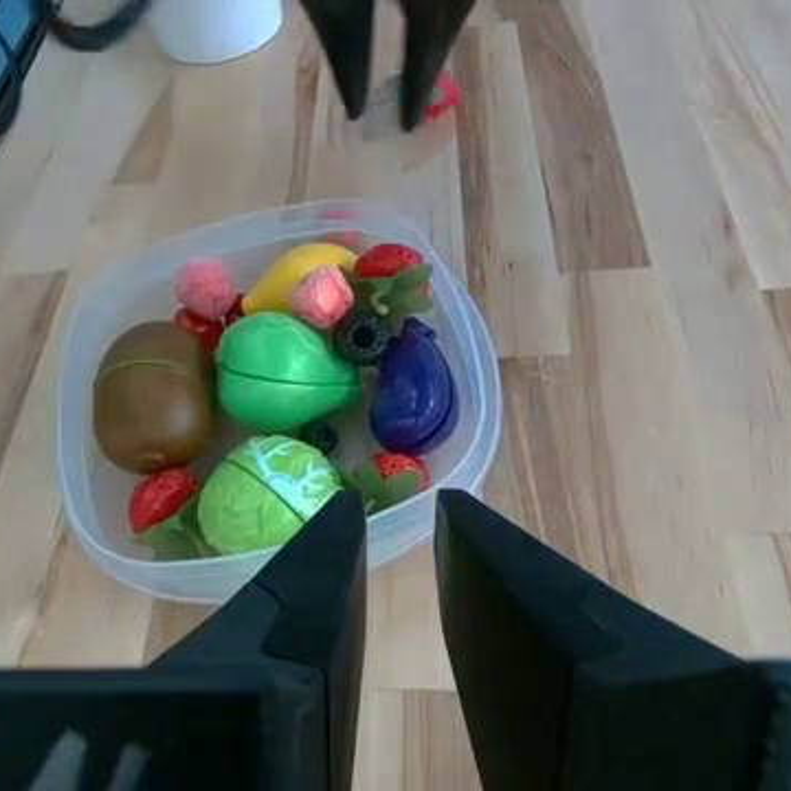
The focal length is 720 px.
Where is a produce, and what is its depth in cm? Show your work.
Location: (286, 368)
Edges: (216, 372), (359, 372)
Apparent span = 359 − 216 = 143 px
Real span ≈ 5.8 cm
Distance = focal length × real span / apparent span = 720 × 5.8 / 143 = 29.2 cm
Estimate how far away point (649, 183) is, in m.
0.37
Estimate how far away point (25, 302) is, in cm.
39.3
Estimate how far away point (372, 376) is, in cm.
31.1
